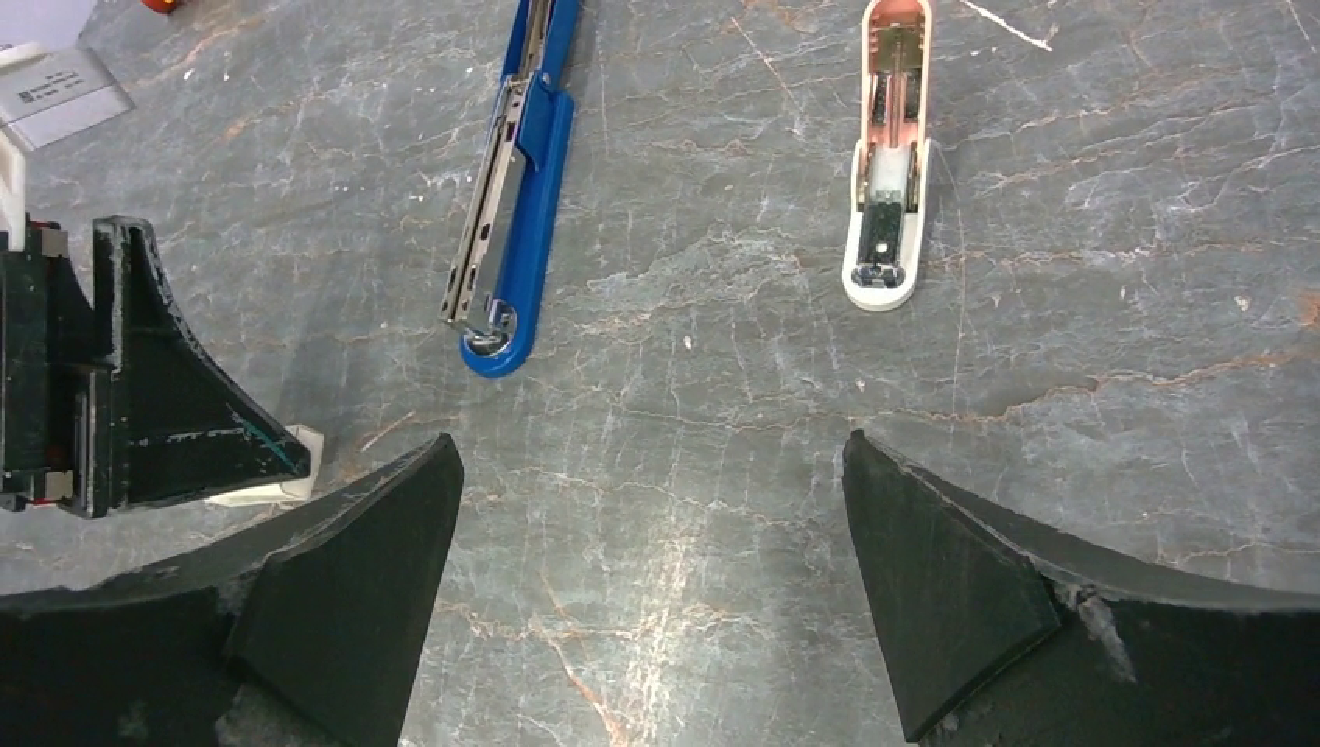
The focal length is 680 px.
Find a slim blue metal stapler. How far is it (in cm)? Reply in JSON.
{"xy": [497, 273], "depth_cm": 30.3}
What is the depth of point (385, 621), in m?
0.108
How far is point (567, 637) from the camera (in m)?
0.263
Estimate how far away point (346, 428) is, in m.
0.337
